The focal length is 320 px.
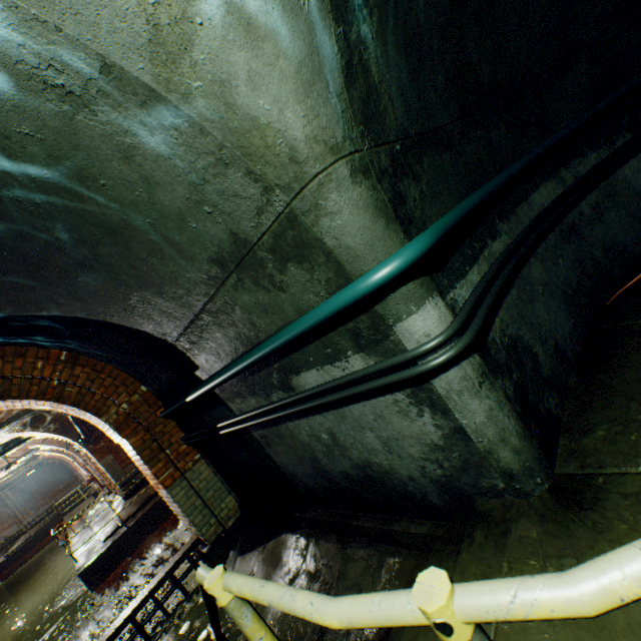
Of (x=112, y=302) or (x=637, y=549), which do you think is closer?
(x=637, y=549)

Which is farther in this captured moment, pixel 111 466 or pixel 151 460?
pixel 111 466

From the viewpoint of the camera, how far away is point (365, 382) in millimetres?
2254

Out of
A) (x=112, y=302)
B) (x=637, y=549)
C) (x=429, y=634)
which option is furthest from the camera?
(x=112, y=302)

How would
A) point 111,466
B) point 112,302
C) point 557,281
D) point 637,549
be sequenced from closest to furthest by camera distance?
point 637,549
point 557,281
point 112,302
point 111,466

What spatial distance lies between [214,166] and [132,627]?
313 inches

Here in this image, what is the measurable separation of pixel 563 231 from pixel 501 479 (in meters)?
2.56

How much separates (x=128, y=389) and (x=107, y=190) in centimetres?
374

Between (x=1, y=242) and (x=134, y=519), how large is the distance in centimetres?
1159

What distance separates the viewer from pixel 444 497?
237 centimetres

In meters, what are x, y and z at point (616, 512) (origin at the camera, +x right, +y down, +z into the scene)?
(1.48, 0.96, 1.60)

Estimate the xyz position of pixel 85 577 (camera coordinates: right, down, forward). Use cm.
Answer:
(-683, 747, 932)

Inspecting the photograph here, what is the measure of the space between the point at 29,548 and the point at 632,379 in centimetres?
3854

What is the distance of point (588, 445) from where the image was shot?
2006mm

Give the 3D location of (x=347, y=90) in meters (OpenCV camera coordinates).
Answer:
(0.14, -1.21, 1.68)

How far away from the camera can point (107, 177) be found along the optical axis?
194 cm

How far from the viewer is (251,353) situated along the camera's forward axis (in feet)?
8.77

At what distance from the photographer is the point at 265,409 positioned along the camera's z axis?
3.05 metres

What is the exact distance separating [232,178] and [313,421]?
206cm

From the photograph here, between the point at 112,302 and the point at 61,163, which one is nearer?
the point at 61,163

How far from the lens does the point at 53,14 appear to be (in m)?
1.27

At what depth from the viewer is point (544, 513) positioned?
71.4 inches

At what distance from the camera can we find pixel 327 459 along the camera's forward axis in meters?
3.08
